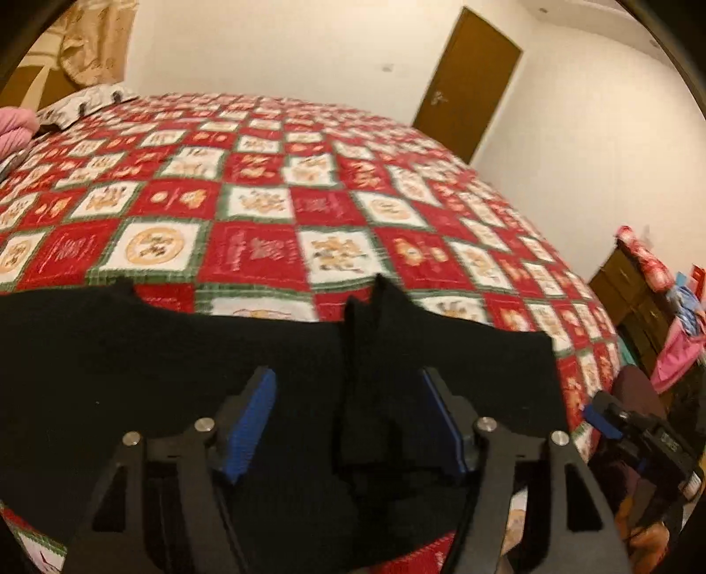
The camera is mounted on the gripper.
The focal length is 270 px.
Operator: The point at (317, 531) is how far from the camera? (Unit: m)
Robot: 0.097 m.
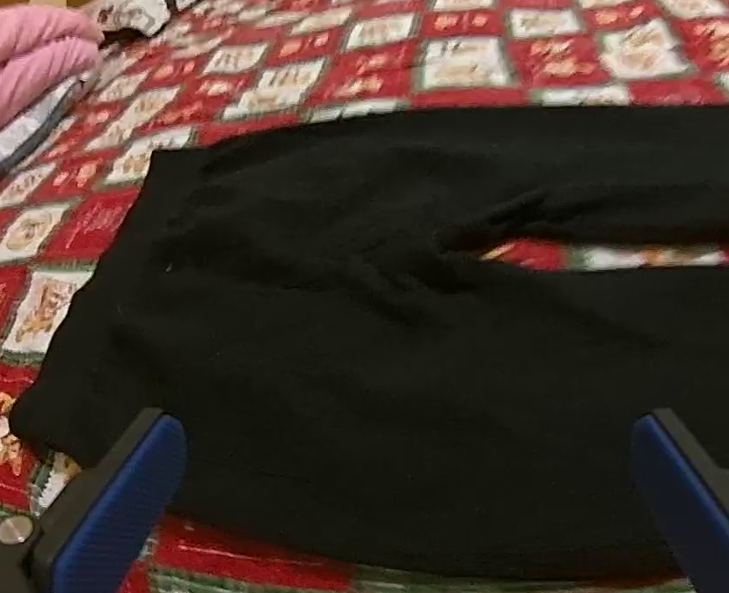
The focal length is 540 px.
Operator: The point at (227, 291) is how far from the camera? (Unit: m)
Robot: 0.287 m.
